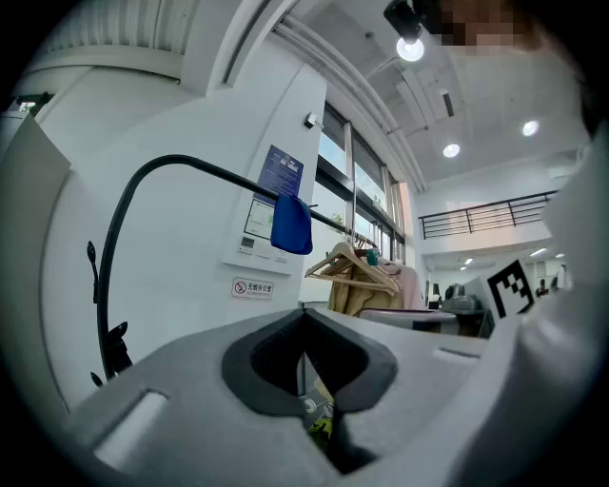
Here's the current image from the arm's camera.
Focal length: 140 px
Depth reading at pixel (196, 231)? Roughly is fine.

617 mm

Length of the straight line joining pixel (422, 165) and pixel (273, 129)? Roughly is fine.

5365 mm

What's the depth to pixel (328, 206)? Roughly is fine.

1802 mm

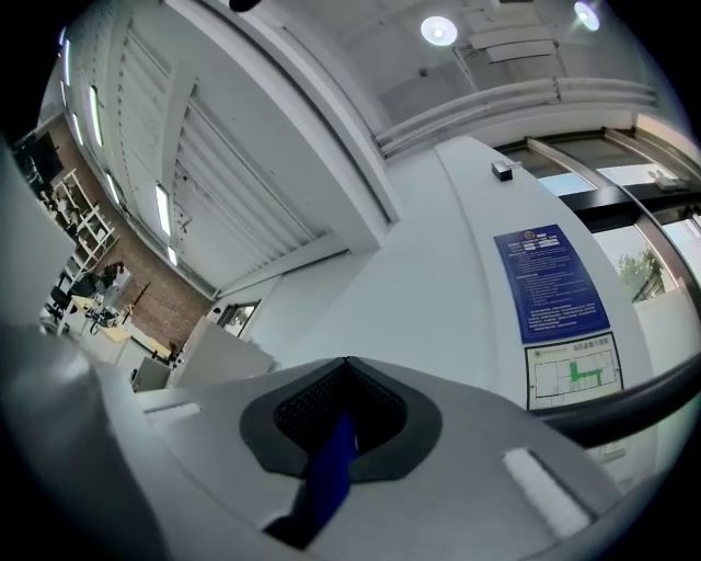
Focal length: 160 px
Depth reading at pixel (491, 302)? Roughly is fine.

437 mm

Length of the straight line joining pixel (491, 302) and pixel (382, 319)? Roughly is fine.

410 mm

What's the depth to pixel (324, 231)? Roughly is fine.

1494 mm

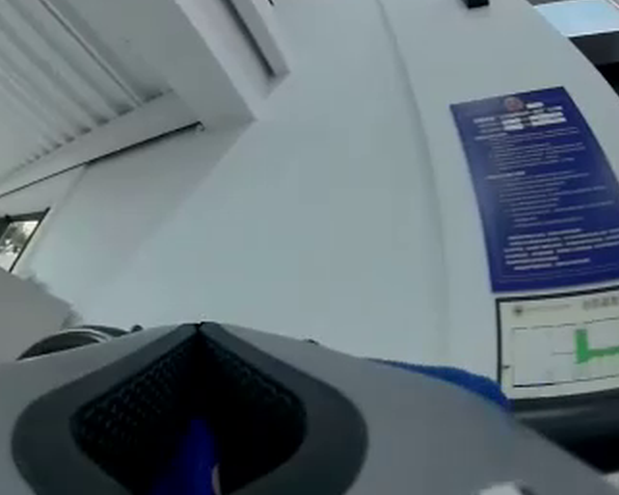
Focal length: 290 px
Depth reading at pixel (114, 207)? Roughly is fine.

1053 mm

Length of the straight line joining pixel (114, 207) and pixel (259, 224)? Roughly is fine.

773 mm

What's the depth to pixel (276, 29)? Roughly is fine.

958 mm

